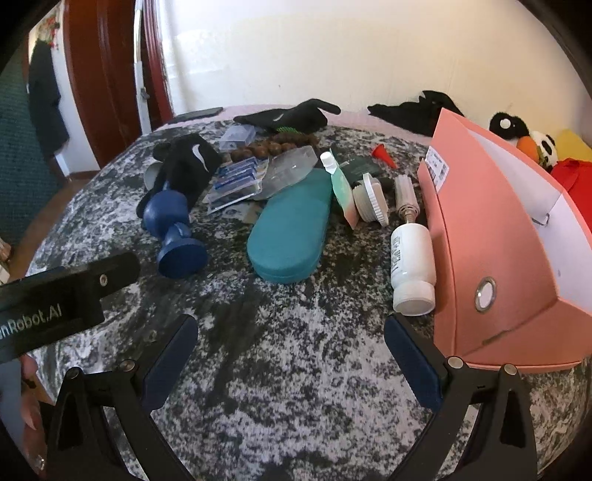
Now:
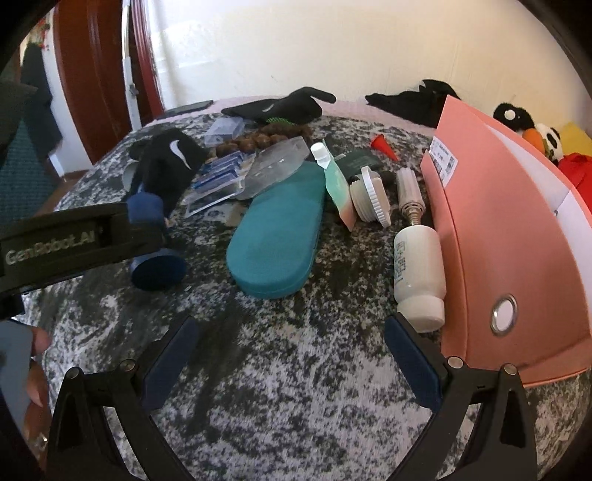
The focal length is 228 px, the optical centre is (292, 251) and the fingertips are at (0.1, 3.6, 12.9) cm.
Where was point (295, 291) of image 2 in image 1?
[306, 278]
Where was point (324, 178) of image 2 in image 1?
[331, 182]
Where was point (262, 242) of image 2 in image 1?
[278, 235]
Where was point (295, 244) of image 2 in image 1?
[306, 237]
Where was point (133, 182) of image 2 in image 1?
[156, 181]
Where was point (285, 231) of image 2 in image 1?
[297, 227]
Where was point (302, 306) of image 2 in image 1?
[311, 291]
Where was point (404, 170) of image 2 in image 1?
[401, 176]
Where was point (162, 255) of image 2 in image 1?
[188, 244]
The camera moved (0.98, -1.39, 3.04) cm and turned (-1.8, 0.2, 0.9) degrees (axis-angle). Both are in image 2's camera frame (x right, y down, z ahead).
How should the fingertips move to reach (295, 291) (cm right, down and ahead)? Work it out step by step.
Same point in image 1: (306, 278)
Lens distortion: small
Without the rotation = (306, 278) rotated by (1.8, -0.2, -0.9) degrees = (306, 271)
Parallax in y = 271 − 291 = -20 px
Pixels from centre = 271 − 251 = 20 px
Depth = (focal length × move down − pixels from centre × move ahead) ÷ parallax = (228 × (-1.39) − 20 × 3.04) ÷ (-20) = (-316.92 − 60.8) ÷ (-20) = -377.72 ÷ (-20) = 18.9 cm
Right of the camera = (x − centre x) × depth ÷ focal length = (295 − 292) × 18.9 ÷ 228 = 0.2 cm
Down from the camera = (y − centre y) × depth ÷ focal length = (291 − 251) × 18.9 ÷ 228 = 3.3 cm
Offset = (right, down, depth) − fingertips = (0.2, 3.3, 18.9) − (0.1, 3.6, 12.9) = (0.1, -0.3, 6.0) cm
Between the fingers? no
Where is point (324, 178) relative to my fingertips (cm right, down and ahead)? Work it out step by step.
Same point in image 1: (331, 182)
Lens distortion: small
Without the rotation = (331, 182) rotated by (1.8, -0.2, -0.9) degrees = (329, 174)
Parallax in x = 329 − 324 = 5 px, too small to triangulate
Estimated depth ≈ 21.8 cm
Right of the camera ≈ 3.2 cm
Down from the camera ≈ -7.3 cm
Offset = (right, down, depth) − fingertips = (3.2, -7.3, 21.8) − (0.1, 3.6, 12.9) = (3.1, -10.9, 8.9) cm
Between the fingers? no
